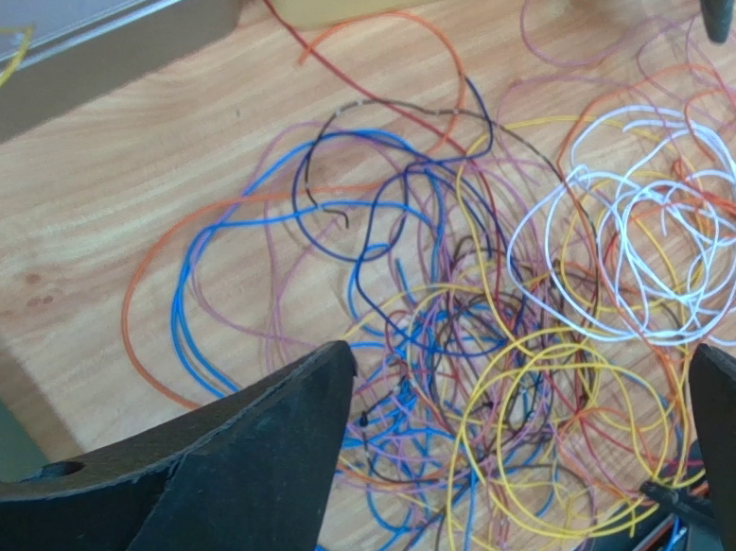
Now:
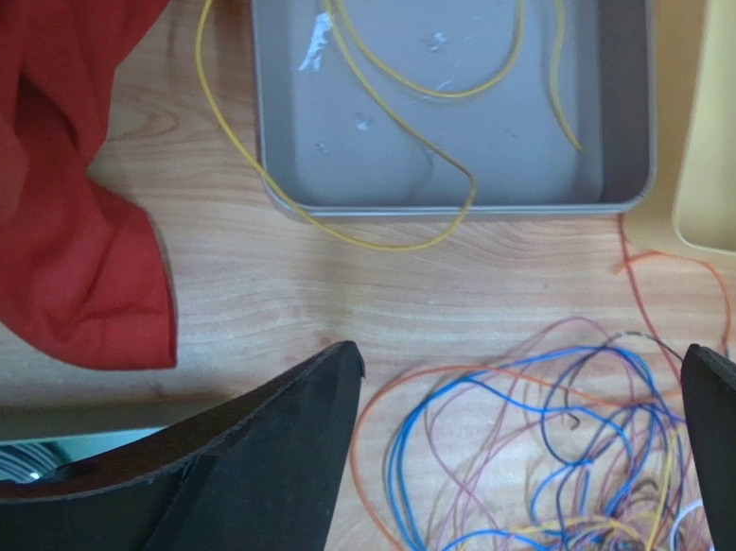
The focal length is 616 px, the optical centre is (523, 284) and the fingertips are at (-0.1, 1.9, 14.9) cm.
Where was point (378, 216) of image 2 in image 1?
out of view
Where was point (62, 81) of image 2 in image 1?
out of view
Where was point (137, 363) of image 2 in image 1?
out of view
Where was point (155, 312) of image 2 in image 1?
out of view
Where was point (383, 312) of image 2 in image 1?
[78, 221]
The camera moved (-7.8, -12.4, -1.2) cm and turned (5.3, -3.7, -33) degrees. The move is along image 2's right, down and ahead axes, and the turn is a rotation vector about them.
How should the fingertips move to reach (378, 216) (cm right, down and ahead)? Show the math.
Same point in image 1: out of view, so can't triangulate
Depth by eye: about 26.8 cm
Right of the camera = (x - centre x) * depth / focal length = (378 - 523) * 26.8 / 616 = -6.3 cm
Down from the camera = (y - centre y) * depth / focal length = (216 - 284) * 26.8 / 616 = -3.0 cm
From the fingertips = (right, down, depth) - fingertips = (-6.3, -3.0, 26.8) - (-0.1, 1.9, 14.9) = (-6.2, -4.9, 11.9) cm
Would the fingertips close on that exact spot? no
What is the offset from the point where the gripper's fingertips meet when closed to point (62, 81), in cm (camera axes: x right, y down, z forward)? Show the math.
Same point in image 1: out of view, so can't triangulate
Depth by eye: about 24.1 cm
Right of the camera: about -18.3 cm
Down from the camera: about -8.1 cm
From the fingertips = (right, down, depth) - fingertips = (-18.3, -8.1, 24.1) - (-0.1, 1.9, 14.9) = (-18.2, -10.0, 9.2) cm
Would the fingertips close on that exact spot? no
